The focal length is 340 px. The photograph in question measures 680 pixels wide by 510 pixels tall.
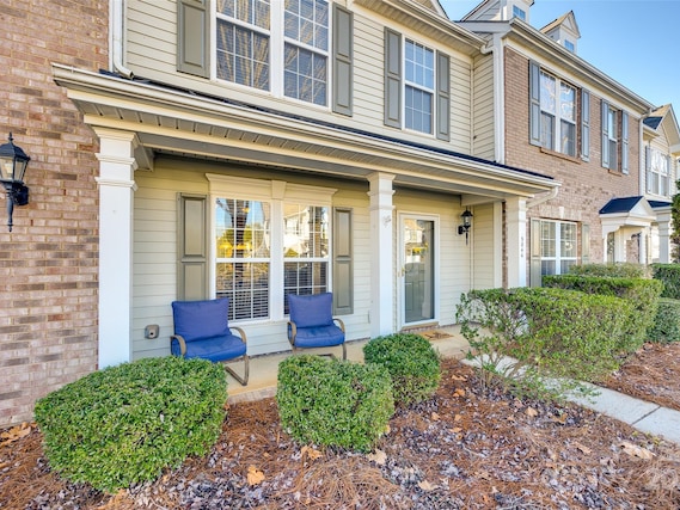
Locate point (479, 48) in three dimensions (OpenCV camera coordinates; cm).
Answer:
(268, -395, 637)

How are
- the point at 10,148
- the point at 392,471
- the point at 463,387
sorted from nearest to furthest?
the point at 392,471 < the point at 10,148 < the point at 463,387

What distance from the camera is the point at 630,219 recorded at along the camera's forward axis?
24.7 feet

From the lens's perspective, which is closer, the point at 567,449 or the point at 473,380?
the point at 567,449

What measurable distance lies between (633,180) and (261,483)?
11621 mm

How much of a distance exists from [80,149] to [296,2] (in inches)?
139

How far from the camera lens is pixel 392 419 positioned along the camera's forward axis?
300 cm

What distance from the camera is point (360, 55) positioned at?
213 inches

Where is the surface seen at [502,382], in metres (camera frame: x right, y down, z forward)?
(1.73, 1.36, 3.53)

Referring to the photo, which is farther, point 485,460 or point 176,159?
point 176,159

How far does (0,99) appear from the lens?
3.10 m

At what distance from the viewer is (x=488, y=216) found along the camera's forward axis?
654 centimetres

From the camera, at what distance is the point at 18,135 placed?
10.3 feet

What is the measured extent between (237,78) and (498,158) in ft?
15.2

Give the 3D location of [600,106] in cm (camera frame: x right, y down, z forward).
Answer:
(645, -366, 811)

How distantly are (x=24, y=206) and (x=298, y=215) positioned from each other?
3.00m

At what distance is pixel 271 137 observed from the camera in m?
3.39

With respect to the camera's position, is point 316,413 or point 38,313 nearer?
point 316,413

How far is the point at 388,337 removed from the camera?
3.60 meters

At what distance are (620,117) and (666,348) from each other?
663cm

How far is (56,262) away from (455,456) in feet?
12.7

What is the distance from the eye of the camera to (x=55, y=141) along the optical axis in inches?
128

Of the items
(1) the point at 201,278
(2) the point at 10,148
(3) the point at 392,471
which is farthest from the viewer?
(1) the point at 201,278
